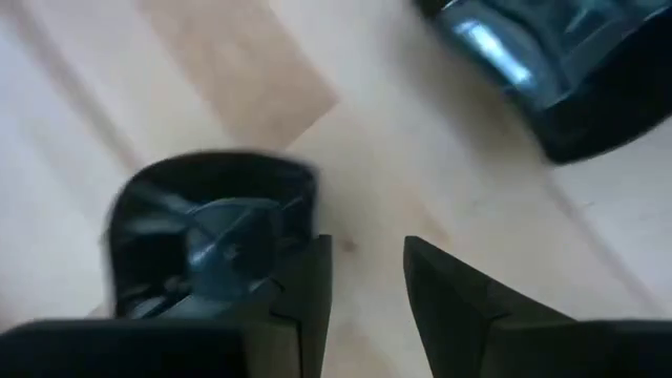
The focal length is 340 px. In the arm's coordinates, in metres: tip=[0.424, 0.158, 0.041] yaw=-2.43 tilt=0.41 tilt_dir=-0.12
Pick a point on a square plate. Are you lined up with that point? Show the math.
Square plate: at (201, 236)
Going straight down, the gripper lands at: (383, 230)
Offset right in the image ~ -0.058 m
Offset up in the image ~ 0.001 m
Image right, in the arm's axes = (cos(yaw), sin(yaw)) = (cos(-2.43), sin(-2.43)) = (-0.757, -0.653)
Image up, in the arm's axes = (-sin(yaw), cos(yaw)) = (0.653, -0.757)
Move = offset right * image right + offset up * image up = -0.058 * (-0.757, -0.653) + 0.001 * (0.653, -0.757) = (0.045, 0.037) m
Target = tip + move = (0.424, 0.158) + (0.045, 0.037) = (0.469, 0.195) m
Length of the move = sqrt(0.045**2 + 0.037**2) = 0.058 m
Lined up (within 0.02 m)? 0.058 >= 0.02, so no
